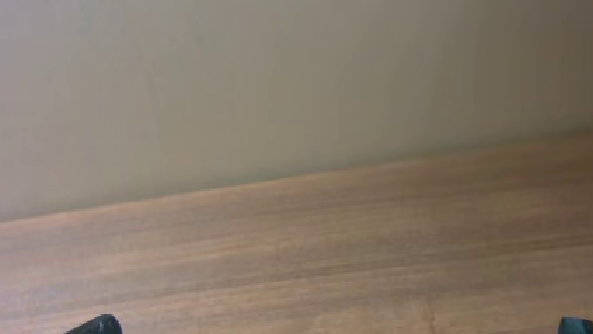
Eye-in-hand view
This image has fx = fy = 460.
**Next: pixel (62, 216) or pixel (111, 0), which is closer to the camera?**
pixel (111, 0)

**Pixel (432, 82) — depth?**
593 millimeters

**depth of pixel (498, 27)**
559 millimeters

